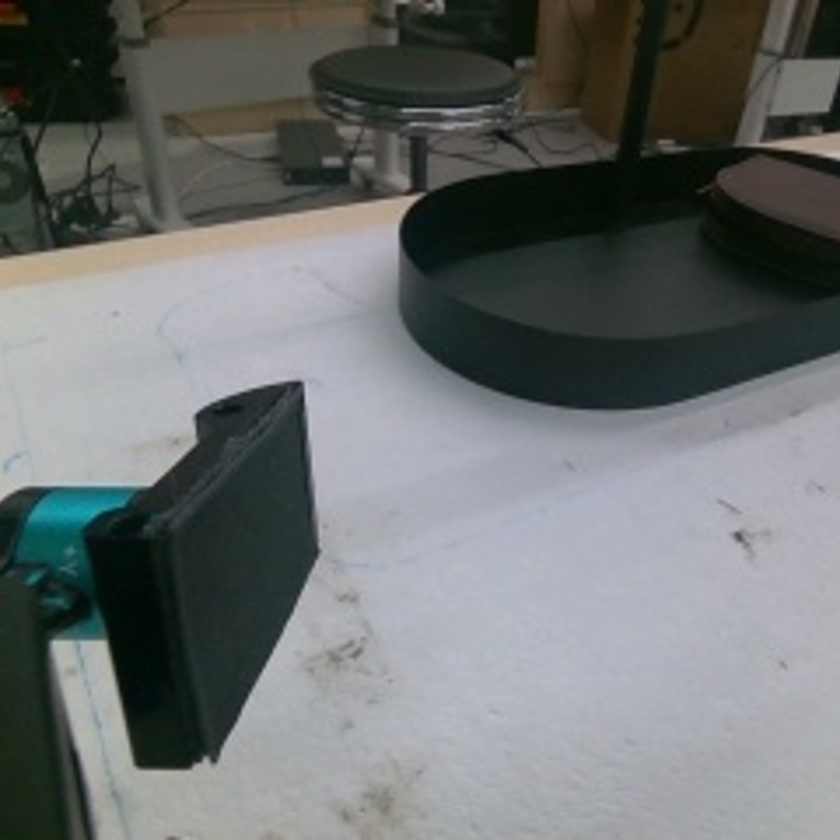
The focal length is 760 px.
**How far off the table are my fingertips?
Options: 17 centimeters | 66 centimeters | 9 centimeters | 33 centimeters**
9 centimeters

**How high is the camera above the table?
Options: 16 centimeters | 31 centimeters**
16 centimeters

